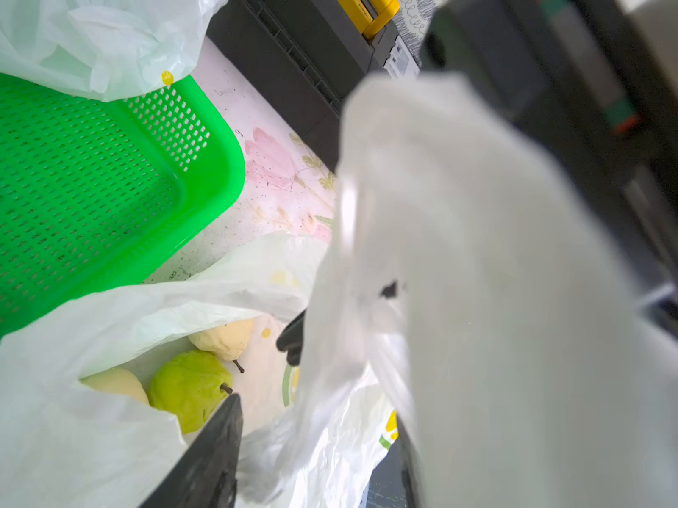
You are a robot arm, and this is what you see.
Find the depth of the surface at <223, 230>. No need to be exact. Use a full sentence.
By my estimate, the surface at <223, 230> is 374 millimetres from the camera.
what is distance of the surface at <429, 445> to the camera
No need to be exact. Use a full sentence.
The surface at <429, 445> sits 72 millimetres from the camera.
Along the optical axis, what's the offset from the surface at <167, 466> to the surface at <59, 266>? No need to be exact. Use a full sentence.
The depth offset of the surface at <59, 266> relative to the surface at <167, 466> is 84 millimetres.
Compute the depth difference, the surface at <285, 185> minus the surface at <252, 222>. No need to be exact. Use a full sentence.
The front-to-back separation from the surface at <252, 222> back to the surface at <285, 185> is 64 millimetres.
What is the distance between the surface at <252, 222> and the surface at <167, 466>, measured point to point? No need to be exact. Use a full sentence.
The distance from the surface at <252, 222> to the surface at <167, 466> is 293 millimetres.
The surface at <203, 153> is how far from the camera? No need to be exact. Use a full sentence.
The surface at <203, 153> sits 317 millimetres from the camera.
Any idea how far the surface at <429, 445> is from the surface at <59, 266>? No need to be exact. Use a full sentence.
A straight line from the surface at <429, 445> to the surface at <59, 266> would be 334 millimetres long.
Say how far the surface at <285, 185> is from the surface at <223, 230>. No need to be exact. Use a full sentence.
In the real scene, the surface at <285, 185> and the surface at <223, 230> are separated by 142 millimetres, point to point.
